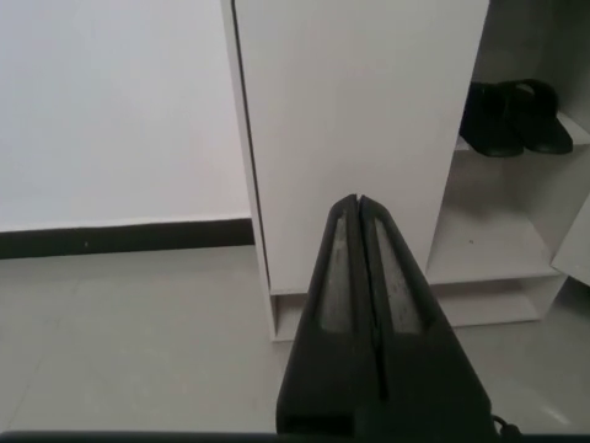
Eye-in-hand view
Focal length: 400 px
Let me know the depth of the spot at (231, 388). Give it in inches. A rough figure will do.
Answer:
28 in
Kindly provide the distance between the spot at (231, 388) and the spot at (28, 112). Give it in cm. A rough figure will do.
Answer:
60 cm
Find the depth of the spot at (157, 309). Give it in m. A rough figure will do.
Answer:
0.82 m
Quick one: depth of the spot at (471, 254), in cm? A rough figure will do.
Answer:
70 cm
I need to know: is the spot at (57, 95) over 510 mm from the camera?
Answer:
Yep
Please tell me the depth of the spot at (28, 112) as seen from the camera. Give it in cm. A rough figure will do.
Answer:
74 cm
